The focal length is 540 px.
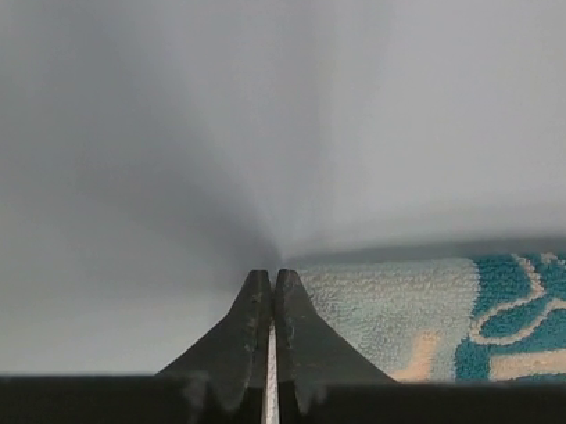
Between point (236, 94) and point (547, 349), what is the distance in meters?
0.132

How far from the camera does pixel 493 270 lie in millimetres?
170

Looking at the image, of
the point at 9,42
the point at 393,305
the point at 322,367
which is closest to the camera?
the point at 322,367

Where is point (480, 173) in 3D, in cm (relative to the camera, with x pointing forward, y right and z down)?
(16.0, 5.6, -1.1)

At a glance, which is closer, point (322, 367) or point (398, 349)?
point (322, 367)

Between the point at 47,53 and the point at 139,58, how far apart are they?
0.067 feet

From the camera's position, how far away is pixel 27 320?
148mm

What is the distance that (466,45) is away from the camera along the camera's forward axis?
146mm

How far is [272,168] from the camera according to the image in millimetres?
147

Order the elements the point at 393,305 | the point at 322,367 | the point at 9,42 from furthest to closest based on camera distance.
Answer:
the point at 393,305
the point at 9,42
the point at 322,367

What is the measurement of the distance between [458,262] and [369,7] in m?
0.078

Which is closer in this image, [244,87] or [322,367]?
[322,367]

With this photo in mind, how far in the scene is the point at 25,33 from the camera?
4.95 inches

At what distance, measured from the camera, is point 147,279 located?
151 mm

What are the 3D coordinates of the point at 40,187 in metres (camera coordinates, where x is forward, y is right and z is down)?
(0.137, -0.060, -0.006)

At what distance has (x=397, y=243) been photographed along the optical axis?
161mm

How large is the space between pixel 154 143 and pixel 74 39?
30 millimetres

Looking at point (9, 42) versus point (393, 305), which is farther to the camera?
point (393, 305)

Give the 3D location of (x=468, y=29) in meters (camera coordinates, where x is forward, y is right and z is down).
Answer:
(0.145, 0.047, -0.047)

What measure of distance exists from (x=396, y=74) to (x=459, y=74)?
18mm

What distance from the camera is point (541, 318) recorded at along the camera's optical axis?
0.179 meters

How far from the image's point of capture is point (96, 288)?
0.149 meters

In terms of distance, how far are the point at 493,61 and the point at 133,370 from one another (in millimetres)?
130
